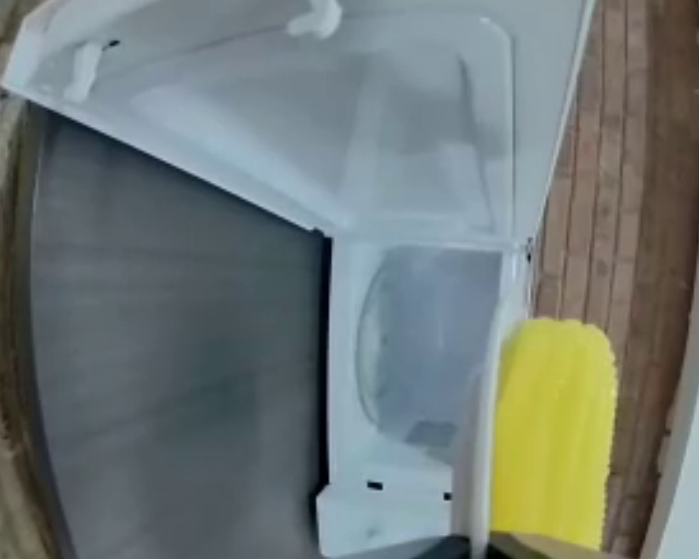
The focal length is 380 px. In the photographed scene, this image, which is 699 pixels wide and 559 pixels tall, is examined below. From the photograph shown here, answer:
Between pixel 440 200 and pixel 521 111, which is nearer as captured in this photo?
pixel 521 111

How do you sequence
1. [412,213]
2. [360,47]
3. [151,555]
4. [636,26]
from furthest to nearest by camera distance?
1. [636,26]
2. [412,213]
3. [151,555]
4. [360,47]

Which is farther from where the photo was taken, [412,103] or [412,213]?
[412,213]

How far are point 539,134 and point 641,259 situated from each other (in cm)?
81.1

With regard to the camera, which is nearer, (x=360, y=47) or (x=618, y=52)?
(x=360, y=47)

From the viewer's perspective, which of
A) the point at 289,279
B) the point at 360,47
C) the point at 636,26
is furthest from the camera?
the point at 636,26

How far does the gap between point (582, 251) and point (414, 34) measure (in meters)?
0.840

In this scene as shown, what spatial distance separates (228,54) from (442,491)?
0.473m

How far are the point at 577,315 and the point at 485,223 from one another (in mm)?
613

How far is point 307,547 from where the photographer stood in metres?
0.453

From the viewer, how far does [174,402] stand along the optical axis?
0.292 m

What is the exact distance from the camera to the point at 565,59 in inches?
4.36

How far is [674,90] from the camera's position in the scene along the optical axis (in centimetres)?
70.5

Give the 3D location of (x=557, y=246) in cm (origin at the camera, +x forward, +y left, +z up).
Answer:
(81.3, -47.2, 9.3)

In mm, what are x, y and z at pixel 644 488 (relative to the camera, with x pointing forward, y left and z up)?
(683, -724, -525)

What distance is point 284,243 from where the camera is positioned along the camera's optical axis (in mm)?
422

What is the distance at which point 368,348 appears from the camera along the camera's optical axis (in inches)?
19.55

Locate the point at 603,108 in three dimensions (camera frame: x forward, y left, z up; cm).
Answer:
(77.9, -57.1, 44.5)

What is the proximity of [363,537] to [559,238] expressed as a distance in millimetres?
749

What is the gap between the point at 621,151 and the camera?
75.9 cm

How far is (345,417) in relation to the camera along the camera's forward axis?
1.544 ft

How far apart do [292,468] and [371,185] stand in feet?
1.086

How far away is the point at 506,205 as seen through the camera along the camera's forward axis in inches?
10.84
